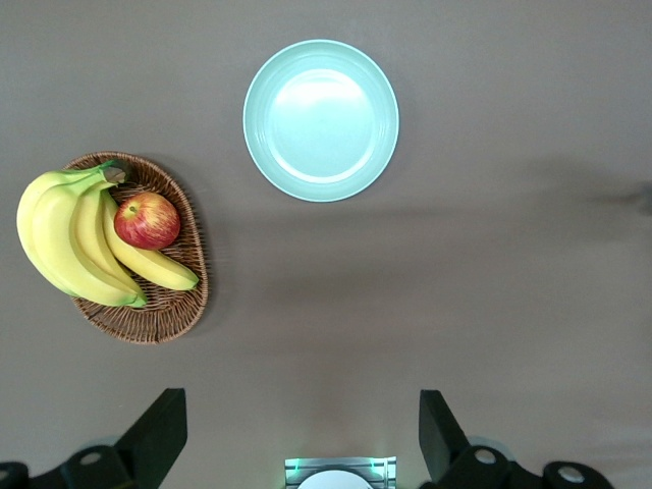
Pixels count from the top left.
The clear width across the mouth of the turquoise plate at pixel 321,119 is 7.3 inches.
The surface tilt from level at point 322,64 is 15°.
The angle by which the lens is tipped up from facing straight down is 16°.
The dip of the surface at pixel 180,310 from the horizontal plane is 27°.
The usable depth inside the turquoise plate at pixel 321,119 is 0.7 inches.
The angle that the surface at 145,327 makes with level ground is 29°.
